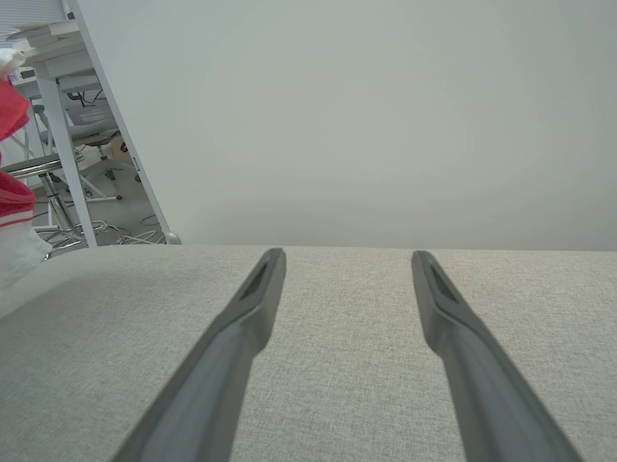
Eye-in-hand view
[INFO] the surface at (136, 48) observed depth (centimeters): 65.8
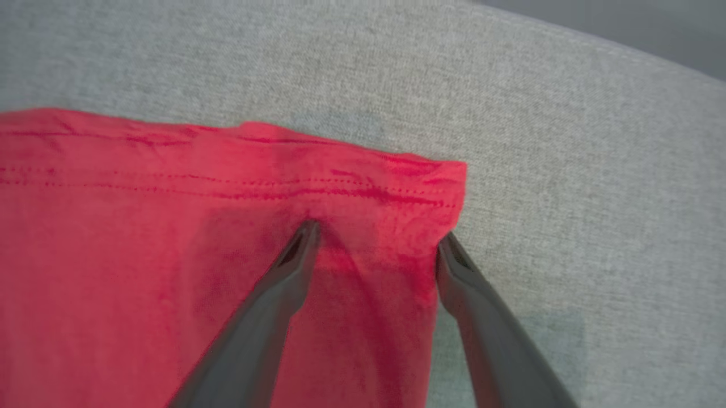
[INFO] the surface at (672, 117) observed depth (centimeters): 11.4
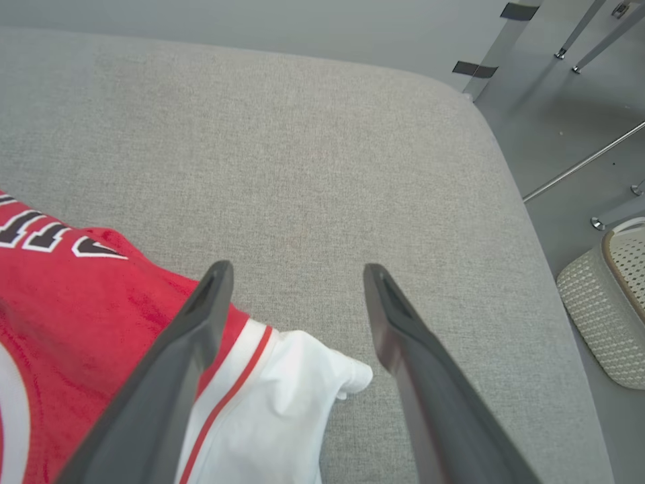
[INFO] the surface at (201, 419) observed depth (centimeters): 16.0
